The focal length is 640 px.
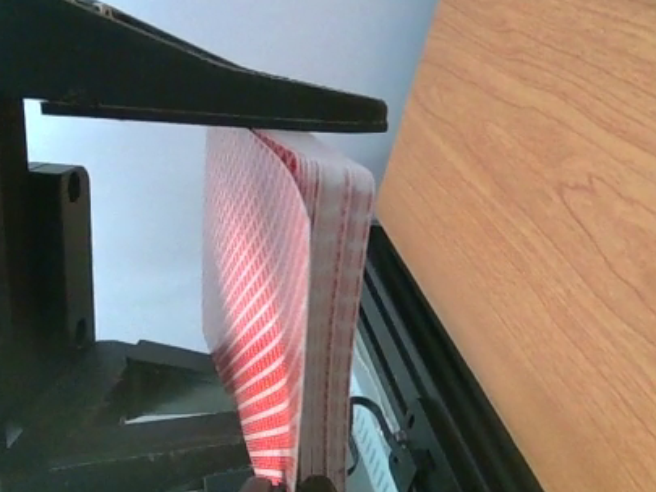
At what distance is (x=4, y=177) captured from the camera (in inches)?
4.82

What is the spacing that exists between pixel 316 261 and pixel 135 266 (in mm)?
507

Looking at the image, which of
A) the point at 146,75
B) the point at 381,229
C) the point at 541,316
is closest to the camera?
the point at 146,75

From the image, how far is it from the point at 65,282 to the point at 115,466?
48mm

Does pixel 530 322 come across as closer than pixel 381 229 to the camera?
Yes

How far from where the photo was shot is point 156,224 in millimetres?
549

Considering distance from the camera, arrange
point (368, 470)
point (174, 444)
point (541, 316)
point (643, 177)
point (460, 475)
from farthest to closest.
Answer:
point (368, 470) → point (460, 475) → point (541, 316) → point (643, 177) → point (174, 444)

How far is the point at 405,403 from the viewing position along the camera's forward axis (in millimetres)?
453

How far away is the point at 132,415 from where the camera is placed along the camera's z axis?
5.95 inches

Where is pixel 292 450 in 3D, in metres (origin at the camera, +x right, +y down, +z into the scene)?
(-0.005, 0.031, 0.093)

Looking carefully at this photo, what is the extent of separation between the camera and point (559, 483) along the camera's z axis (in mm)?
291

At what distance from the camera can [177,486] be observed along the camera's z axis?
130mm

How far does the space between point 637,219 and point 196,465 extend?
0.211m

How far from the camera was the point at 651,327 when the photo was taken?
251 millimetres

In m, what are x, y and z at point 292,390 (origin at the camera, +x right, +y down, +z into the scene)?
(-0.005, 0.022, 0.095)

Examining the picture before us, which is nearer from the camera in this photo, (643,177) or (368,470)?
(643,177)

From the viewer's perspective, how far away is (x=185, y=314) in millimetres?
608

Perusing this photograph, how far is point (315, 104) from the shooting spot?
11.9cm

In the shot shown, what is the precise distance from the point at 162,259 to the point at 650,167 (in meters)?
0.418

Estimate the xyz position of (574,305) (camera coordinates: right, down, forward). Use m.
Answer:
(0.111, 0.027, 0.293)

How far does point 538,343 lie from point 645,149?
0.103 m

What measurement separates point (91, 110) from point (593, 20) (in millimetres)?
263
